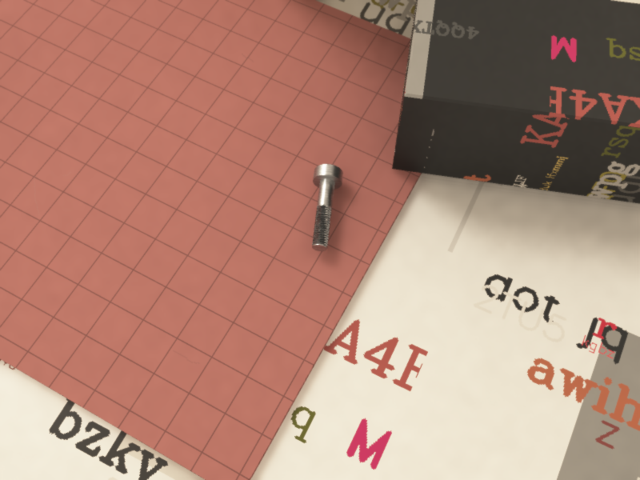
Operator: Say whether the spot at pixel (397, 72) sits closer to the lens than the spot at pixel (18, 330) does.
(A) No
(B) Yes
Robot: A
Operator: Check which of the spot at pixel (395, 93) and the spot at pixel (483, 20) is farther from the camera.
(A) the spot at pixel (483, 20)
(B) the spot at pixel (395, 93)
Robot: B
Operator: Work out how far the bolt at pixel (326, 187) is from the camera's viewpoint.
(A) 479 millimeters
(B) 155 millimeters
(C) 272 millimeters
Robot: C
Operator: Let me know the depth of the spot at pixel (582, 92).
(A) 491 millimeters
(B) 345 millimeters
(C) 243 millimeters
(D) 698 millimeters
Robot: C
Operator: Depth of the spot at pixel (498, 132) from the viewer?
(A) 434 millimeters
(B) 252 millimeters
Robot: B
